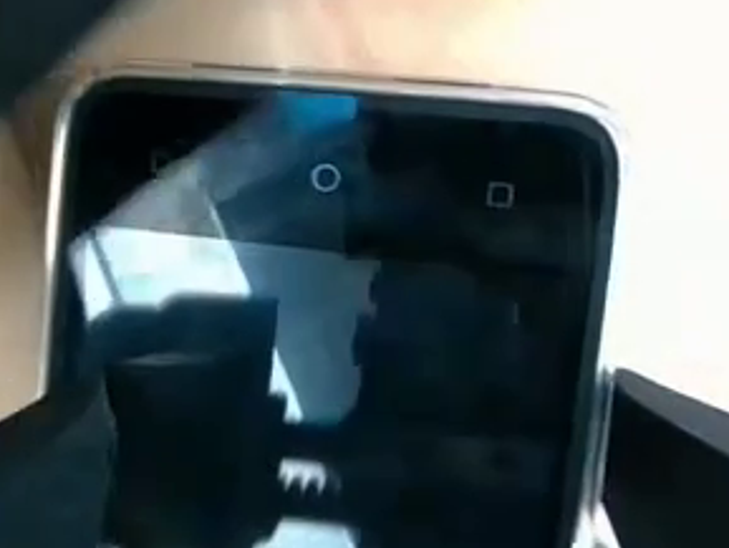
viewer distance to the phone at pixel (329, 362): 10.3 cm
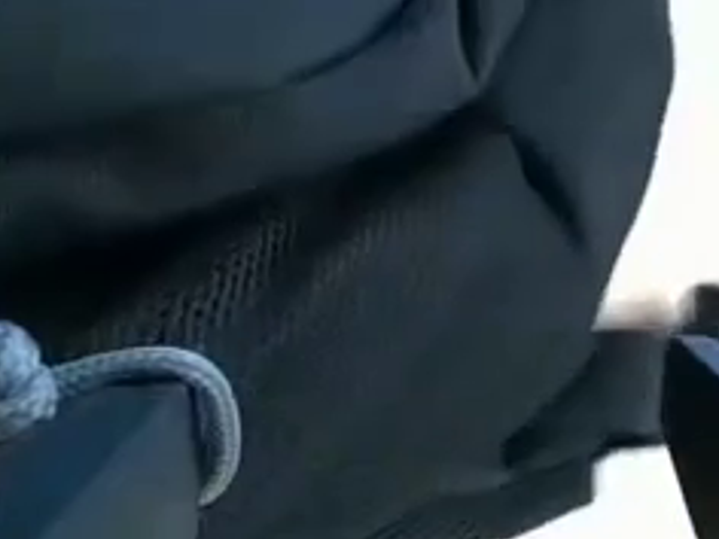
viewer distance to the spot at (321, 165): 17.2 cm
